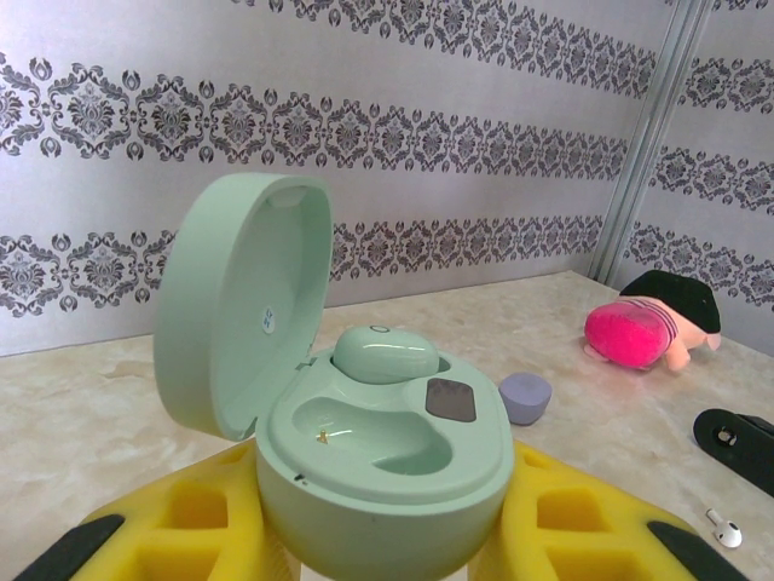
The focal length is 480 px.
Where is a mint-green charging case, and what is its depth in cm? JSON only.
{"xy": [399, 496], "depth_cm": 5.7}
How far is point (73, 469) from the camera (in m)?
0.30
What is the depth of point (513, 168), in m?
0.68
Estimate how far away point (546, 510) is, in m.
0.07
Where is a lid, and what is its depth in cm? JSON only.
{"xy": [237, 308], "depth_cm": 7.7}
